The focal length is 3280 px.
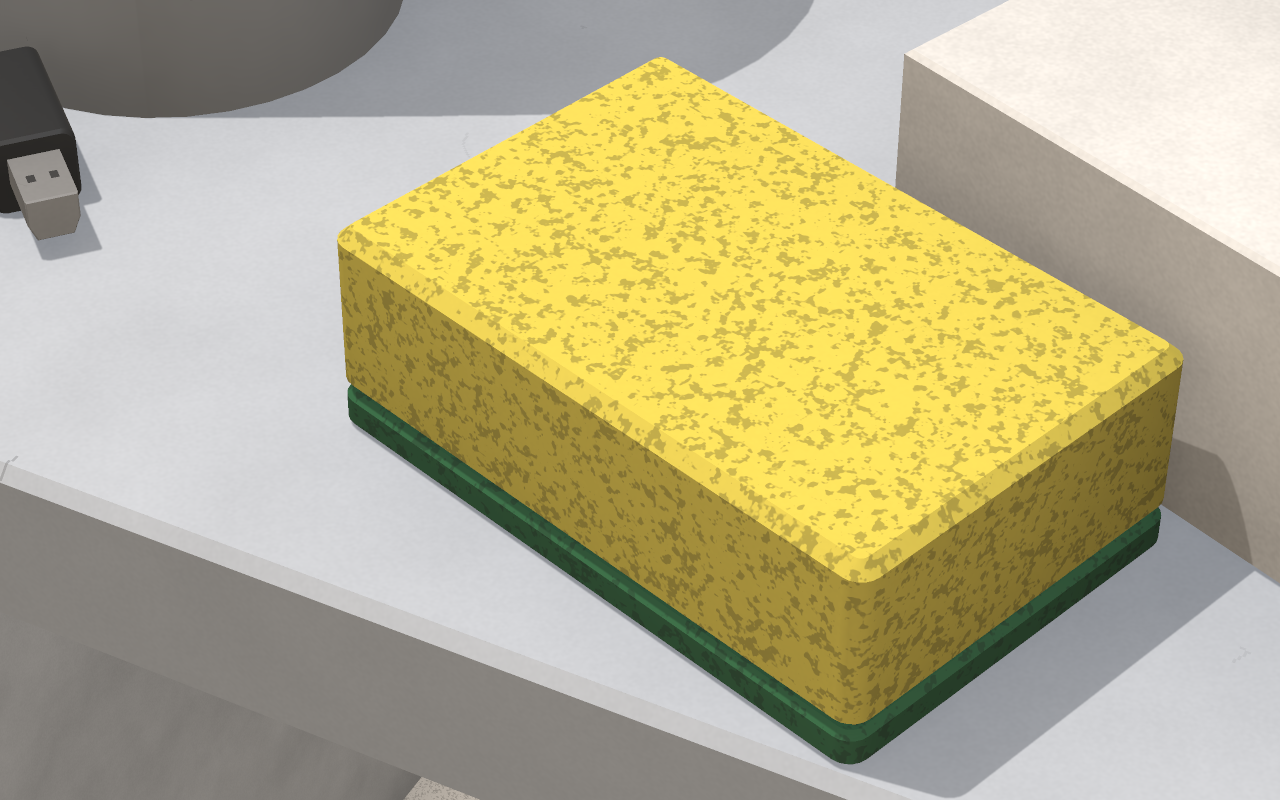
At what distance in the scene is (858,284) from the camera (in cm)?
42.8

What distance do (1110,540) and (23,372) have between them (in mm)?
156

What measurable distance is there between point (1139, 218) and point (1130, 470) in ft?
0.107

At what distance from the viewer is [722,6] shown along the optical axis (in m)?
0.541

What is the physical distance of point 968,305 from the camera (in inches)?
16.72

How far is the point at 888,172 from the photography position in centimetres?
50.5

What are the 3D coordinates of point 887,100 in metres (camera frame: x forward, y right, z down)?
(0.520, 0.039, -0.048)

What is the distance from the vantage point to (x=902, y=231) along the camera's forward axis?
1.434 ft

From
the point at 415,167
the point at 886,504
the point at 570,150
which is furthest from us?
the point at 415,167

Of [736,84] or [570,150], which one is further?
[736,84]

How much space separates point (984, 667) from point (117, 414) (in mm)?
128

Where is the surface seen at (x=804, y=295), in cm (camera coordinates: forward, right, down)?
(42.6, 2.1, -1.4)

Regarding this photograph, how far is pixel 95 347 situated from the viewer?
0.471m

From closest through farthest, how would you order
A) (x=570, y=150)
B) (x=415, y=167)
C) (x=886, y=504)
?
1. (x=886, y=504)
2. (x=570, y=150)
3. (x=415, y=167)

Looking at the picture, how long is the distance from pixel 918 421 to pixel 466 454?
66 millimetres

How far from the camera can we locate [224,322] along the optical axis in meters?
0.475

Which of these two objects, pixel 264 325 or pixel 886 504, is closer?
pixel 886 504

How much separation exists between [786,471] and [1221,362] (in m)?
0.063

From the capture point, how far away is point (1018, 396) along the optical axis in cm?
41.0

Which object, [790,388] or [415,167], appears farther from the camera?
[415,167]

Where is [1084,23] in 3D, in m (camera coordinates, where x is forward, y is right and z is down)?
(0.450, 0.061, -0.052)

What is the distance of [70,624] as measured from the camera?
462 mm

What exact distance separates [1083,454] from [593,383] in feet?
0.204
